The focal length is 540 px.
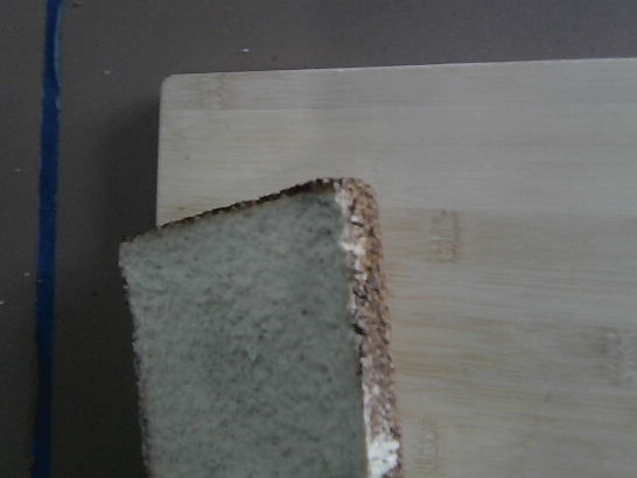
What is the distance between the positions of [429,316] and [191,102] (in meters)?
0.13

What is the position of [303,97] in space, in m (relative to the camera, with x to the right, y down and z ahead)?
(-0.006, -0.057, 0.214)

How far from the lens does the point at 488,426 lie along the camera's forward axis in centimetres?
19.4

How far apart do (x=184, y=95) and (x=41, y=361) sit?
138 millimetres

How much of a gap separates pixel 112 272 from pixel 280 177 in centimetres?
9.0

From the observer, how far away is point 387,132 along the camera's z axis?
0.676 feet

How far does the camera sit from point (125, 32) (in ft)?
0.80

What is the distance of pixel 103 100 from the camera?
24.3 cm

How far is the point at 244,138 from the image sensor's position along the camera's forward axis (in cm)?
21.8

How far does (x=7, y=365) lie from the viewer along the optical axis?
252 mm

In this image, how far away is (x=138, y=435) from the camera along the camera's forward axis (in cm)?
23.7

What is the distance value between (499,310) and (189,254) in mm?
111

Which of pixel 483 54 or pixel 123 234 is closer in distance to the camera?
pixel 483 54

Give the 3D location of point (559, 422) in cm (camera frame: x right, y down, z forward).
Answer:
(8.4, 6.4, 18.9)

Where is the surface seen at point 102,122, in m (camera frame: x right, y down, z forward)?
(-0.098, -0.053, 0.243)

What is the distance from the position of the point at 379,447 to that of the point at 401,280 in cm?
6.9

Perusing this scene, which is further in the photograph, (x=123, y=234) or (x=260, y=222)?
(x=123, y=234)

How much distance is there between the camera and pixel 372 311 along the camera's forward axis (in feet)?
0.50

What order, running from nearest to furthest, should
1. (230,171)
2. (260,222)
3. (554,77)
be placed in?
(260,222), (554,77), (230,171)

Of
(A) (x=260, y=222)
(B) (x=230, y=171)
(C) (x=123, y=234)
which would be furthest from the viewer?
(C) (x=123, y=234)

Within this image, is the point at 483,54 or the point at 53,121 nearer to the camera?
the point at 483,54

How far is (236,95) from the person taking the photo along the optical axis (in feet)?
0.72

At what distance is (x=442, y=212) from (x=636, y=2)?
105 mm
